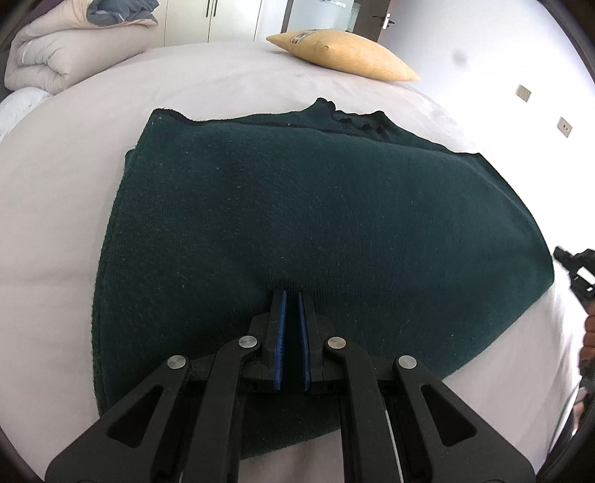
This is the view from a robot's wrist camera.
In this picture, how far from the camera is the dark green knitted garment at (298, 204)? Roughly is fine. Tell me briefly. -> About 139mm from the camera.
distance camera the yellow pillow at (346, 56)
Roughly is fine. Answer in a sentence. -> I'd estimate 460mm.
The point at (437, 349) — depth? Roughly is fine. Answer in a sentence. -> It's about 115mm away.
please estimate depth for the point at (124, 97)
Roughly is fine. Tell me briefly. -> Roughly 256mm from the viewpoint.
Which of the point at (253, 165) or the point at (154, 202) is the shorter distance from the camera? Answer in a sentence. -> The point at (154, 202) is nearer.
